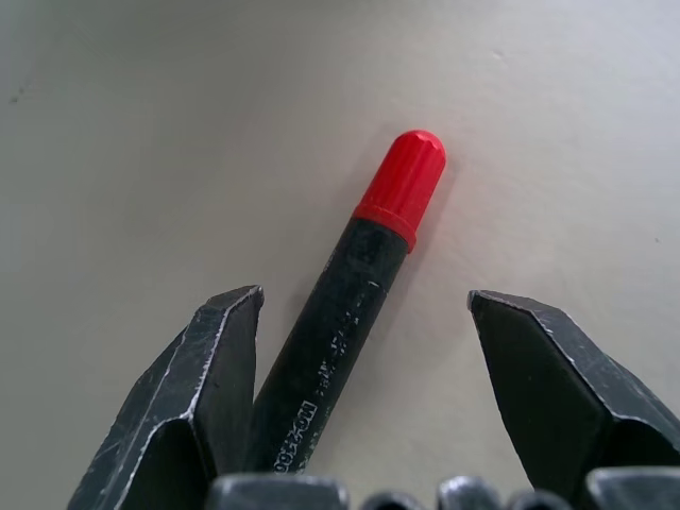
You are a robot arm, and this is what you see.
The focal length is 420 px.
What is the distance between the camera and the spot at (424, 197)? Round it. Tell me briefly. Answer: Close to 12 centimetres.
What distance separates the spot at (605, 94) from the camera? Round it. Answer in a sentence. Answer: I'd estimate 14 centimetres.
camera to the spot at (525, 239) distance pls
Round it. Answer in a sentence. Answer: The spot at (525, 239) sits about 12 centimetres away.
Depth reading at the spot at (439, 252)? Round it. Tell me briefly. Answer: Maybe 13 centimetres.
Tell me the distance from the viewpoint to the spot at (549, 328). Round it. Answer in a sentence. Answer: Its depth is about 7 centimetres.
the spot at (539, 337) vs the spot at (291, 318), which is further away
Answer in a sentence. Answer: My answer is the spot at (291, 318).
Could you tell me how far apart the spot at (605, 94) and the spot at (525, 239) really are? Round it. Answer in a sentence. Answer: My estimate is 6 centimetres.
